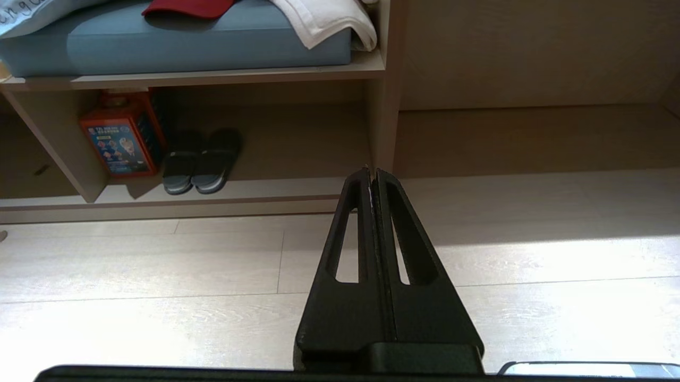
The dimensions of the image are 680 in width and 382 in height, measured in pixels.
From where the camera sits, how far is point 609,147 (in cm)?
117.1

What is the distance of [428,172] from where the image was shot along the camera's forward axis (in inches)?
43.94

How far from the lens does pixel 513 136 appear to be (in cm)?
123.0

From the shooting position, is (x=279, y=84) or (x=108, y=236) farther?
(x=279, y=84)

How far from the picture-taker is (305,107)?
49.68 inches

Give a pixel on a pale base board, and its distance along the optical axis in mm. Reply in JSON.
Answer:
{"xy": [276, 188], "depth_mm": 978}

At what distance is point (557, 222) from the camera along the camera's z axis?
3.138 ft

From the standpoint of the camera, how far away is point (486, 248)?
2.966 ft

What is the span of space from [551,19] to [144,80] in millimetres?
1228

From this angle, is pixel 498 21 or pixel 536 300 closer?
pixel 536 300

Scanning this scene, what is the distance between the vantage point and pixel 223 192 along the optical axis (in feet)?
3.181

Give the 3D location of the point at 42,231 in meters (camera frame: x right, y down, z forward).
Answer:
(-0.852, 0.104, 0.976)

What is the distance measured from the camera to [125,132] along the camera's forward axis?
3.018 feet

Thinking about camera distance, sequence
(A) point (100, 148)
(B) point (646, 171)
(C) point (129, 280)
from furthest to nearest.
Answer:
(B) point (646, 171), (A) point (100, 148), (C) point (129, 280)

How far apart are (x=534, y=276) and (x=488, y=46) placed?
79.8 centimetres

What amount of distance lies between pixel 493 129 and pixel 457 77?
0.765 feet

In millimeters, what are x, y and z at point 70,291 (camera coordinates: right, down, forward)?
(-664, 238, 839)

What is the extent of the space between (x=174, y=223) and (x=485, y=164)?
97.8cm
